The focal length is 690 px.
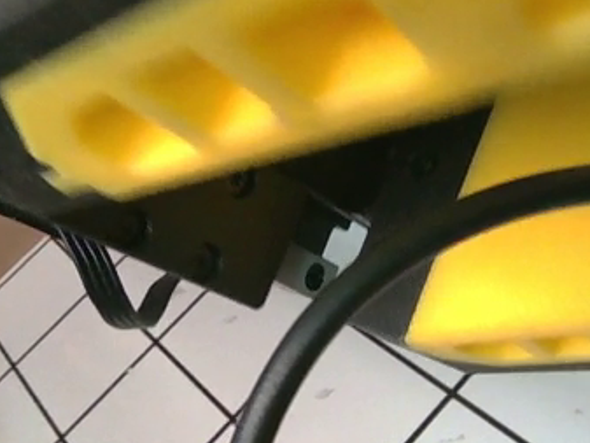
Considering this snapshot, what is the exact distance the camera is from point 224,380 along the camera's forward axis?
47.7 centimetres

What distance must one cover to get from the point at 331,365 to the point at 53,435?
0.723 feet

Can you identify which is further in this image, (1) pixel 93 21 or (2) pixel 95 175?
(2) pixel 95 175

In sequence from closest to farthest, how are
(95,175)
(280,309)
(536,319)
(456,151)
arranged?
(95,175) → (536,319) → (456,151) → (280,309)

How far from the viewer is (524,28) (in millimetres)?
43

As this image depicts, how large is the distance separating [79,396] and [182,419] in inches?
3.92

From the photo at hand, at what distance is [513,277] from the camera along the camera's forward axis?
0.107 meters

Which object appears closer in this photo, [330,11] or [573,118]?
[330,11]

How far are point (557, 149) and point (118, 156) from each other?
0.246 ft

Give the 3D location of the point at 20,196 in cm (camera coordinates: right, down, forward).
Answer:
(-3.0, -0.3, 7.3)

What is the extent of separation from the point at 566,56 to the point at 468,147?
7.9 cm

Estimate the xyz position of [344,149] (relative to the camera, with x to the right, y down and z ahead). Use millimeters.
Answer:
(9, -13, 133)

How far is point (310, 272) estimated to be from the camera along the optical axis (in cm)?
14.4

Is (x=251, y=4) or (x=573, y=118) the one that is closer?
(x=251, y=4)

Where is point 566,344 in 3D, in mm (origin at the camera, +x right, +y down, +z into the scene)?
(42, 19, 114)

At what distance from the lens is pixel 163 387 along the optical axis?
1.614ft

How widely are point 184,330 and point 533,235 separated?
1.432ft

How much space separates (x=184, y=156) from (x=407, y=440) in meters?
0.379

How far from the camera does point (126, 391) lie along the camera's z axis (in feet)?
1.644

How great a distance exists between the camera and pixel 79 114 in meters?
0.059

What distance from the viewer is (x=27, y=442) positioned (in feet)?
1.657

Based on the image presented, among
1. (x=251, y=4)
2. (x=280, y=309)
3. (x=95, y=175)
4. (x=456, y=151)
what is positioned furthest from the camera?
(x=280, y=309)

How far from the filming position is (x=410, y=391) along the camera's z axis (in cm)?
42.7
